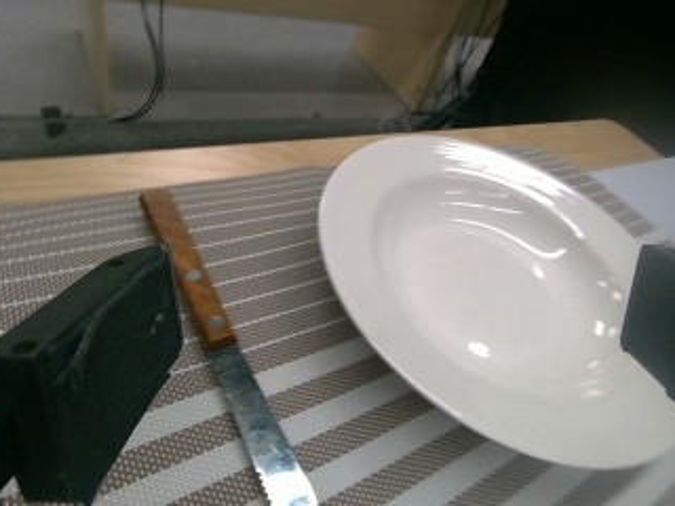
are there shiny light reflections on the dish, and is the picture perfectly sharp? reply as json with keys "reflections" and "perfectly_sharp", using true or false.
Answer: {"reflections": true, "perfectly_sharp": false}
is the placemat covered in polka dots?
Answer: no, the placemat has stripes rather than polka dots.
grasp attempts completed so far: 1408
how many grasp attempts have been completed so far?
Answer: 1408 grasp attempts have been completed so far.
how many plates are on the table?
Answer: there is one plate on the table.
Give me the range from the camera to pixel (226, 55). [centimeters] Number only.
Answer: 188.2
